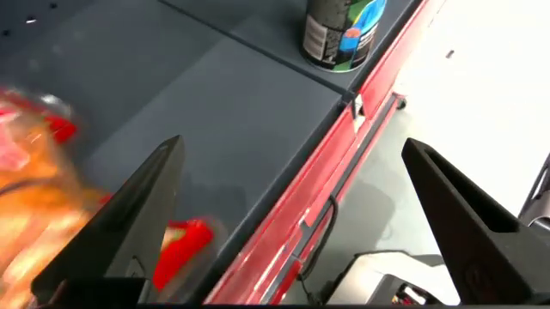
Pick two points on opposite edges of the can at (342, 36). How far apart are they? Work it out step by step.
True size ~ 6.0 cm
Endpoints: (303, 36), (373, 36)
Size in the image = 373 - 303 = 70 px
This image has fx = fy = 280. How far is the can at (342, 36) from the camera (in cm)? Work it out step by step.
Distance = focal length * true size / size in the image = 280 * 6.0 / 70 = 24.0 cm
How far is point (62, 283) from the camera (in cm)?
6.2
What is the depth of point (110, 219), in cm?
8.0
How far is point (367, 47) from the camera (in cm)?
25.3
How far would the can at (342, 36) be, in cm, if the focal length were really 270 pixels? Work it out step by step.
Distance = focal length * true size / size in the image = 270 * 6.0 / 70 = 23.1 cm
